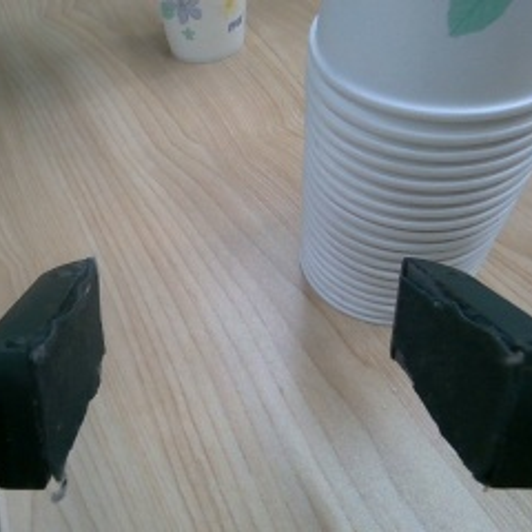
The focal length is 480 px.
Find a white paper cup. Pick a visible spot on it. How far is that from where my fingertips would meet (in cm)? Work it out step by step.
Where the fingertips would meet: at (247, 293), depth ≈ 11.2 cm
White paper cup: at (205, 23), depth ≈ 29.9 cm
Forward = object depth - fingertip depth = 29.9 - 11.2 = 18.7 cm
Right of the fingertips ≈ -1.2 cm
Down from the fingertips ≈ -15.8 cm
Total distance = sqrt(forward^2 + right^2 + down^2) = sqrt(18.7^2 + (-1.2)^2 + (-15.8)^2) = 24.5 cm
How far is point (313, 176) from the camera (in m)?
0.162
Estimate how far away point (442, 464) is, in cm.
15.9
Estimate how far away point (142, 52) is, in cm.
34.3
